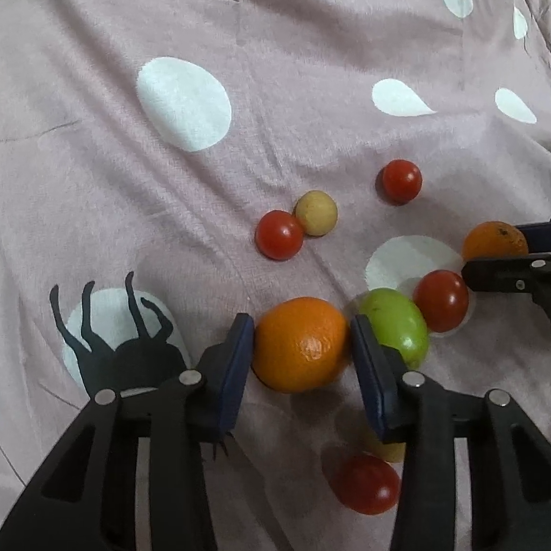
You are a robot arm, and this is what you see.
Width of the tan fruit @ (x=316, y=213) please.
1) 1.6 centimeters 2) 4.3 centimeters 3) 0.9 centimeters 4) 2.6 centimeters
4
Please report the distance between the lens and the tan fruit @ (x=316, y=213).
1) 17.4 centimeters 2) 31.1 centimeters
1
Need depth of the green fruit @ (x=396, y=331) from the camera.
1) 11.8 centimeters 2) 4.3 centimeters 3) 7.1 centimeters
1
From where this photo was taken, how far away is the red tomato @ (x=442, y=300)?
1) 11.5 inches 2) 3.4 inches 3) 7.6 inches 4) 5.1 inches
4
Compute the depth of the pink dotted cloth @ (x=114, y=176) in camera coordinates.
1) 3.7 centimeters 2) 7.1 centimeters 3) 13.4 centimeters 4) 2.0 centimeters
3
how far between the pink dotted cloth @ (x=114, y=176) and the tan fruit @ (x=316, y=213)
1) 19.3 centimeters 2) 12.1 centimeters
2
